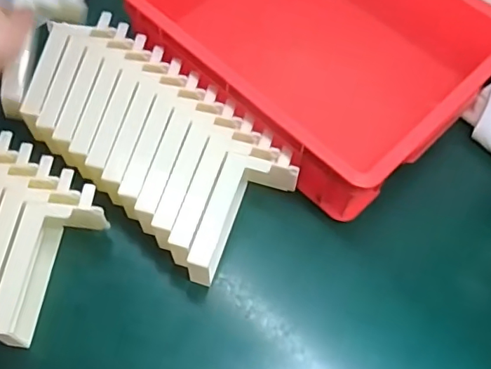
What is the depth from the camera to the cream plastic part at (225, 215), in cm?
48.8
